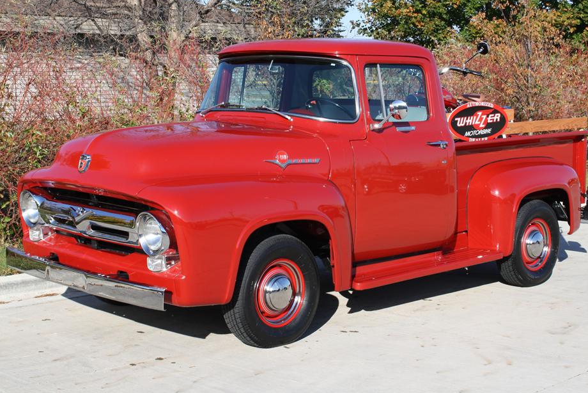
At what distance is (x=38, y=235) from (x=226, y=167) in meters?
1.63

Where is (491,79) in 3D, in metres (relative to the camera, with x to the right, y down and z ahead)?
(4.04, -2.40, 15.52)

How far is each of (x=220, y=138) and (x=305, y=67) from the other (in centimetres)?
110

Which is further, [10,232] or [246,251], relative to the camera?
[10,232]

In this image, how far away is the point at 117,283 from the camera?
4.67 metres

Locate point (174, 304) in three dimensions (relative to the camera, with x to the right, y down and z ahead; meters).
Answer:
(-0.72, 0.65, 4.60)

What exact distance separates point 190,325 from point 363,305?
1.49 meters

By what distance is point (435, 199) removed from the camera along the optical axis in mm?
6133

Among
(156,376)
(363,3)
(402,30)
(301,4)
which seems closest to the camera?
(156,376)

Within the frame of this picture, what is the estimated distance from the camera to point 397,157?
5.86 m

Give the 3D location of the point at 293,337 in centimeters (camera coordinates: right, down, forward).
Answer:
(-1, 97, 523)

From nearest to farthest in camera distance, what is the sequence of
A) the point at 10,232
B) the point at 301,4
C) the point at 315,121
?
1. the point at 315,121
2. the point at 10,232
3. the point at 301,4

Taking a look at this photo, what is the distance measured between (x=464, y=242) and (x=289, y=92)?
211 centimetres

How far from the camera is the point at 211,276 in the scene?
462 centimetres

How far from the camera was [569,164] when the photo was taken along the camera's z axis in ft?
24.7

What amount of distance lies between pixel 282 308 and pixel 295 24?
484 inches

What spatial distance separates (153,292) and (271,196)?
0.97 metres

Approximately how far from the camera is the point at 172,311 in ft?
19.9

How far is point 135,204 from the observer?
4796 mm

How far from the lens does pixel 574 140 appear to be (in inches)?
297

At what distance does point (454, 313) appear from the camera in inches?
241

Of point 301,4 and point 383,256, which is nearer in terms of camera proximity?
point 383,256

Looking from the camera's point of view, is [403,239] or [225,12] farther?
[225,12]
